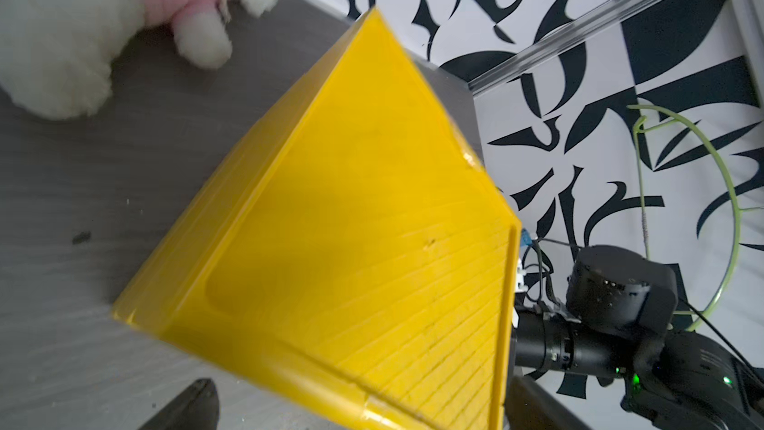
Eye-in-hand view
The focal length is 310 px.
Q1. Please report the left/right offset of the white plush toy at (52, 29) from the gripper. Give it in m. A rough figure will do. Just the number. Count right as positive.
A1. -0.20

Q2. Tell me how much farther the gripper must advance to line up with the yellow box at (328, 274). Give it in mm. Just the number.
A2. 61

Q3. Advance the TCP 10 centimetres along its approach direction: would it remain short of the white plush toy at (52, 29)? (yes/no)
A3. Yes

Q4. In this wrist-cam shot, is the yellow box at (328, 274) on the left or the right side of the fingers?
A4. left

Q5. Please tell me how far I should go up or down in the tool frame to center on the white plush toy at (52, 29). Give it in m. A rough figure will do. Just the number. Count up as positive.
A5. 0.10

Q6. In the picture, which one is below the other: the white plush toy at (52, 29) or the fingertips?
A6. The fingertips

